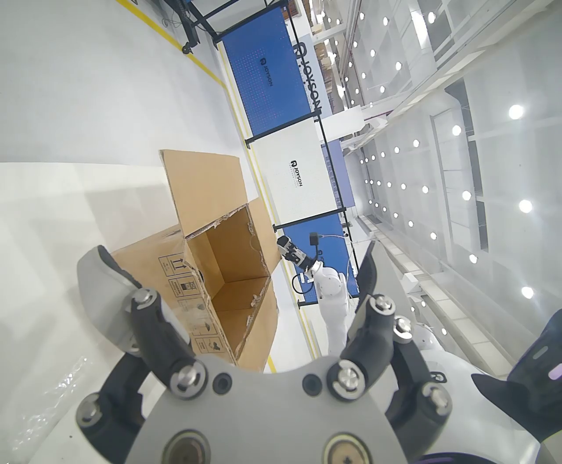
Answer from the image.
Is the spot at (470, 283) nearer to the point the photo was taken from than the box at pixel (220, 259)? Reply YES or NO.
NO

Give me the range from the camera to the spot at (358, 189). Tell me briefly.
6.93m from the camera.

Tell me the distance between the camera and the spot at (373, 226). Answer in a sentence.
That's 6.84m.

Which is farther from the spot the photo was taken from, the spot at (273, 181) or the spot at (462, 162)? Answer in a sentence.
I think the spot at (462, 162).

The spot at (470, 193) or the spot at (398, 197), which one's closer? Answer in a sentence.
The spot at (470, 193) sits closer.

